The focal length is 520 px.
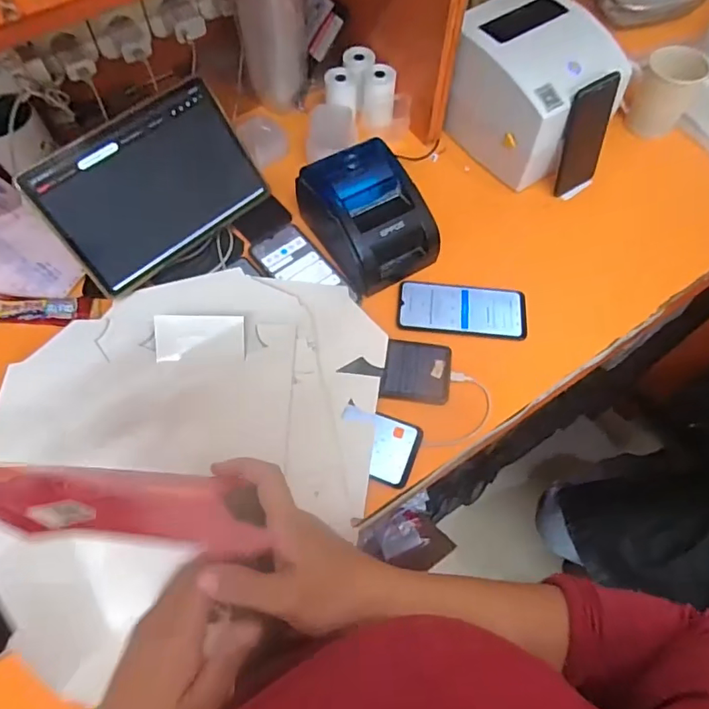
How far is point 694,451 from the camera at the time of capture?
1256 millimetres

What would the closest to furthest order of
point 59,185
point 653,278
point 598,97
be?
point 59,185 < point 598,97 < point 653,278

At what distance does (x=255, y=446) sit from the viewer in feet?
1.911

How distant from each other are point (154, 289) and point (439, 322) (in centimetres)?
36.9

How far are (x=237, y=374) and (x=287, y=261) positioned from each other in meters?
0.187

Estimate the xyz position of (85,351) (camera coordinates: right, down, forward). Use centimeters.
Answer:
(-32.8, -0.4, 62.9)

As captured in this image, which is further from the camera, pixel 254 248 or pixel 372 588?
pixel 254 248

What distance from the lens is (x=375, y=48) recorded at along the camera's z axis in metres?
0.807

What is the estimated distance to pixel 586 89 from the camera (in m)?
0.666

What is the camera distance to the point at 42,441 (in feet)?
1.857

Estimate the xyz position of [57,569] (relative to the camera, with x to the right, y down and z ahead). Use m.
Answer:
(-0.231, 0.167, 0.401)

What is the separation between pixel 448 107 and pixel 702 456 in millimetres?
1038

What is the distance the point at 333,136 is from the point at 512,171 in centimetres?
27.4

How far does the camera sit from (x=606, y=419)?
1397mm

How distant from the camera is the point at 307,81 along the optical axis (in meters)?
0.854

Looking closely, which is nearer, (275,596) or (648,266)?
(275,596)

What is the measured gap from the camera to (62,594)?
0.401 m

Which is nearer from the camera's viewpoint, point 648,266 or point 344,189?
point 344,189

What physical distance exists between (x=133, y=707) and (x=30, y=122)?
27.70 inches

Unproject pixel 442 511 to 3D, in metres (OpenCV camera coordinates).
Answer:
(0.206, 0.370, 1.214)

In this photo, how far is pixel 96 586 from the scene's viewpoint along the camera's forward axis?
419 millimetres

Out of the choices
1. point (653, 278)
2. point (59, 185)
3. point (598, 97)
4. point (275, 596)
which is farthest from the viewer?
point (653, 278)

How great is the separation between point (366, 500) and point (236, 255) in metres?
0.385
